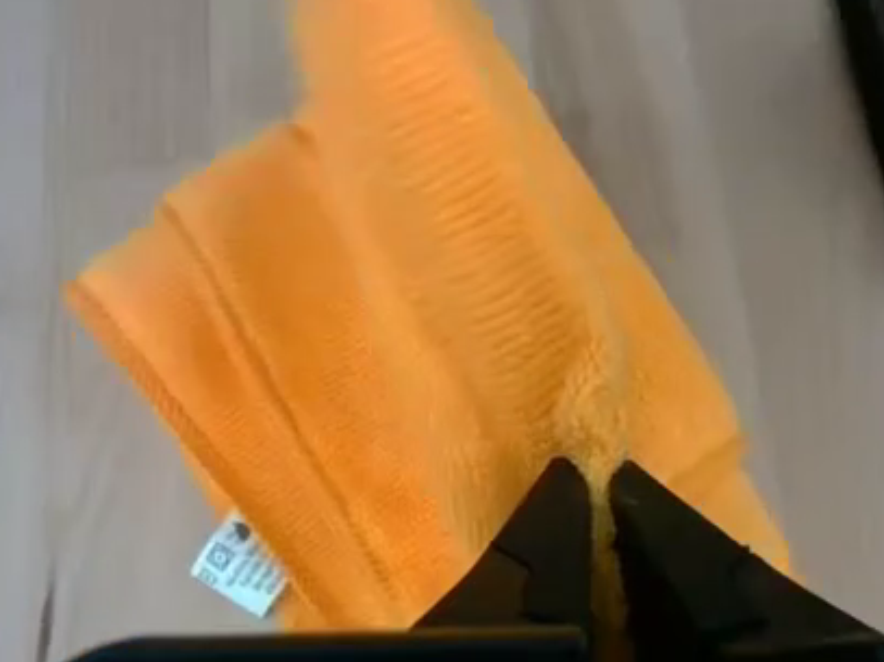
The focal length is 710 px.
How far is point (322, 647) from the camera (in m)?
0.035
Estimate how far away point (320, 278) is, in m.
0.176
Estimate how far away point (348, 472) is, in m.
0.164
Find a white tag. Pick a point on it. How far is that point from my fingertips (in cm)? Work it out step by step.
Where the fingertips would meet: at (599, 506), depth ≈ 11.0 cm
White tag: at (235, 561), depth ≈ 17.1 cm
Ahead = object depth − fingertip depth = 17.1 − 11.0 = 6.1 cm
Right of the fingertips ≈ -8.3 cm
Down from the fingertips ≈ 2.4 cm
Straight-line distance = √(ahead² + right² + down²) = √(6.1² + (-8.3)² + 2.4²) = 10.6 cm
